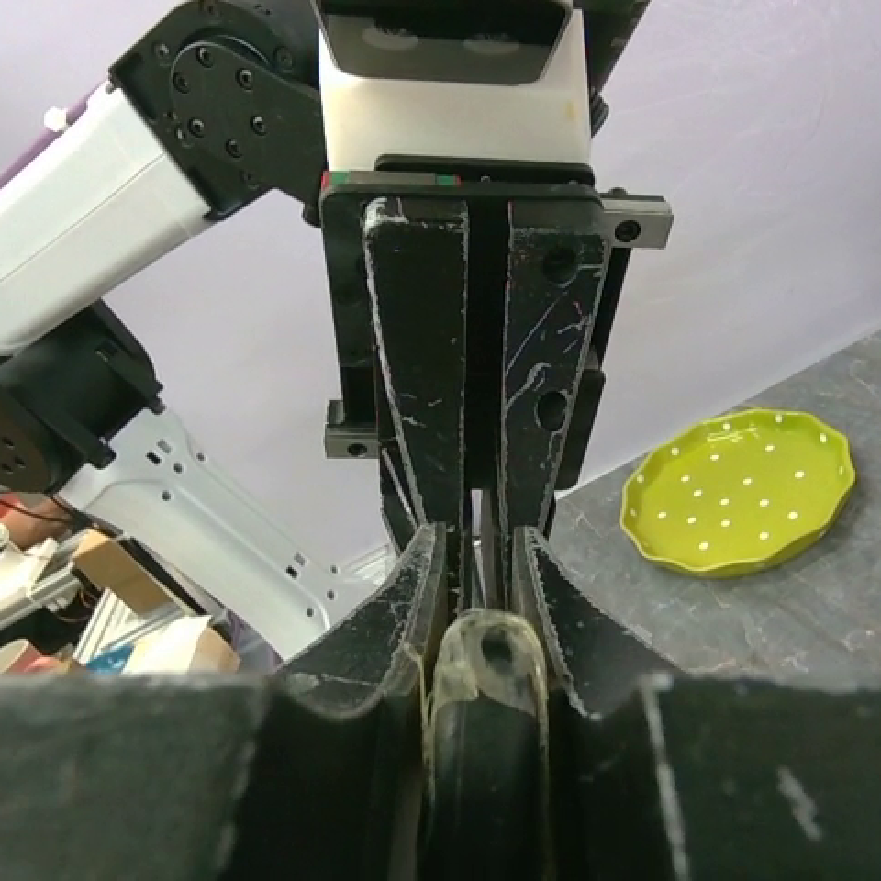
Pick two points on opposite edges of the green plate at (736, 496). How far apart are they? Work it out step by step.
Physical span ≈ 19.1 cm
Edge pixels: (625, 531), (850, 457)
Span in pixels = √((850 − 625)² + (531 − 457)²) = 237 px
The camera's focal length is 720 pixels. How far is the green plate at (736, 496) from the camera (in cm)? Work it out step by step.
Depth = focal length × physical span / span in pixels = 720 × 19.1 / 237 = 58.0 cm
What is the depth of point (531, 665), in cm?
9.3
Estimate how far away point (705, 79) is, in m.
0.645
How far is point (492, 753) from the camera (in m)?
0.082
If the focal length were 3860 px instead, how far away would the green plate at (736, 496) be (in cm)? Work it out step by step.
Depth = focal length × physical span / span in pixels = 3860 × 19.1 / 237 = 311.1 cm
